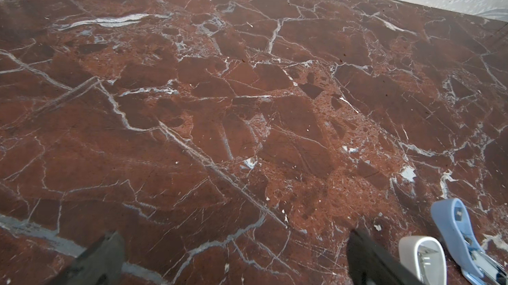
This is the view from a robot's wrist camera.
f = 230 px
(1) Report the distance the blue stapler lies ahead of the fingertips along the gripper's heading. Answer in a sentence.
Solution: The approach-axis offset between the TCP and the blue stapler is 4.8 centimeters.
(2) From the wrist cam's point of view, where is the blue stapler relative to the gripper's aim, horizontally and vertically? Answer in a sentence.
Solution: To aim the arm at the blue stapler, jog it 20.4 centimeters right and 10.3 centimeters down.
